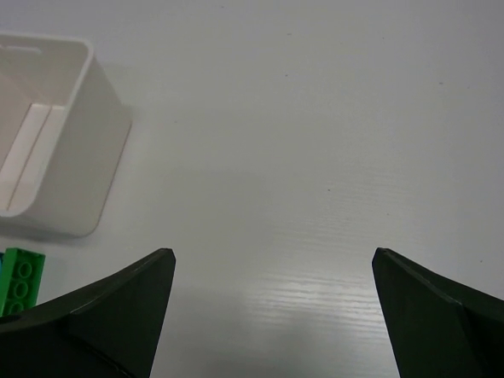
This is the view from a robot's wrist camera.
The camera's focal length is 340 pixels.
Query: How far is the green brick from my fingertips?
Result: 24 centimetres
